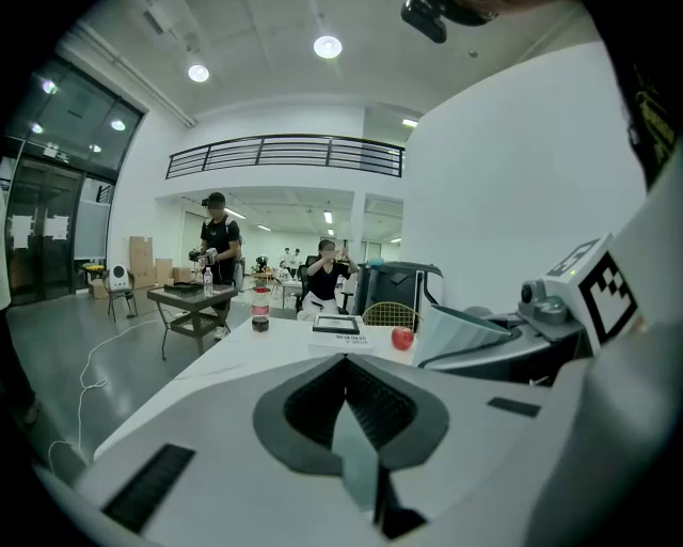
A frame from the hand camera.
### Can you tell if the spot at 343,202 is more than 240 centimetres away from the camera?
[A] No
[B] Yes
[B]

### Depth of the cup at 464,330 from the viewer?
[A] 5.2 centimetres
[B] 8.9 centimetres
[B]

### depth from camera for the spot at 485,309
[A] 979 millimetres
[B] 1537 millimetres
[A]

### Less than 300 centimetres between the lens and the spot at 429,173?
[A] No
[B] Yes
[B]

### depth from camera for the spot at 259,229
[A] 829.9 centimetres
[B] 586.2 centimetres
[B]

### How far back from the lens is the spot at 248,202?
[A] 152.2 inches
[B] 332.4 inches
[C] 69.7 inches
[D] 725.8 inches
[A]

